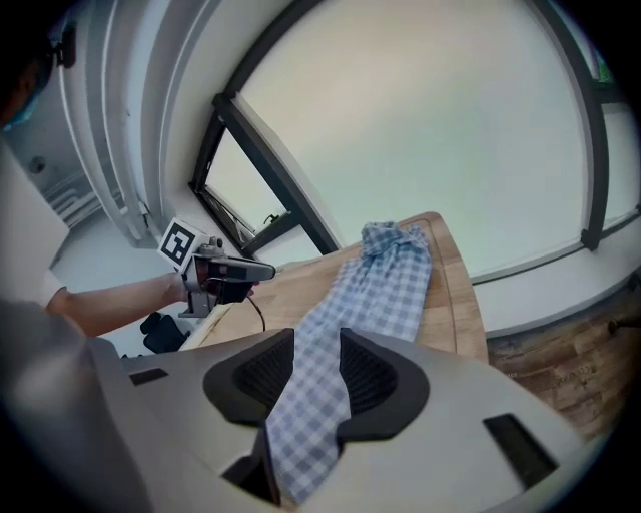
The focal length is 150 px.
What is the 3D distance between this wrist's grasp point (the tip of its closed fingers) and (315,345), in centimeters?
16.3

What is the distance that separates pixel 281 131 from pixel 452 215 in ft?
3.196

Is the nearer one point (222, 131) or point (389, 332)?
point (389, 332)

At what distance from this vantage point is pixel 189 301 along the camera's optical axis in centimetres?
20.2

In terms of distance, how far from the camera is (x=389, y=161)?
0.582 meters

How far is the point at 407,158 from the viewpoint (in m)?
0.540

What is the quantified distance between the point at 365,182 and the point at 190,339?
4.631ft

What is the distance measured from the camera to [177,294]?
0.198 m

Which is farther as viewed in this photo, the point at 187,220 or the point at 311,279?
the point at 187,220

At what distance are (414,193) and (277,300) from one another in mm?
742

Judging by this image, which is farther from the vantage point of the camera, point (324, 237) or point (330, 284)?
point (324, 237)

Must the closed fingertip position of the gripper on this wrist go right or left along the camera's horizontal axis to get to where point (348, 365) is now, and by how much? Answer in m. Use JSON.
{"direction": "right", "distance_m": 0.029}

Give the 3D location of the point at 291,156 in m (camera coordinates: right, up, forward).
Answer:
(-0.139, 0.539, 0.760)

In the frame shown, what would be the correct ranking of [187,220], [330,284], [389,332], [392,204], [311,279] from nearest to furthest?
1. [389,332]
2. [330,284]
3. [311,279]
4. [392,204]
5. [187,220]

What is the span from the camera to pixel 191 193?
3.898ft

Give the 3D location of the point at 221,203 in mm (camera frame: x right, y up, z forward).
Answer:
(-944, 490, 1328)

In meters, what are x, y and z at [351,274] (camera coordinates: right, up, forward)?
(0.079, -0.048, 0.344)

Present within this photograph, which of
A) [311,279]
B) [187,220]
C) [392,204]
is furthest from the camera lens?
[187,220]

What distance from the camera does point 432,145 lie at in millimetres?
459

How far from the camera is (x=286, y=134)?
68.6cm

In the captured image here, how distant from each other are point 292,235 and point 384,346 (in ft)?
3.445

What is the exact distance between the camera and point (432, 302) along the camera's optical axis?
0.177 meters

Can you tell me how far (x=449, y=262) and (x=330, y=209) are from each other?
0.739 m

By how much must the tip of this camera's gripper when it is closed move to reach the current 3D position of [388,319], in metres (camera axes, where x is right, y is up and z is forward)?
(0.111, -0.044, 0.094)

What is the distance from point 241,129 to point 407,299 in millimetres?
1029

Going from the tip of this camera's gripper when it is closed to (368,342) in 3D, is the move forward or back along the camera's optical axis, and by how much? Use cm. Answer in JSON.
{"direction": "back", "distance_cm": 2.7}

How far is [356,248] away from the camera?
1.459 ft
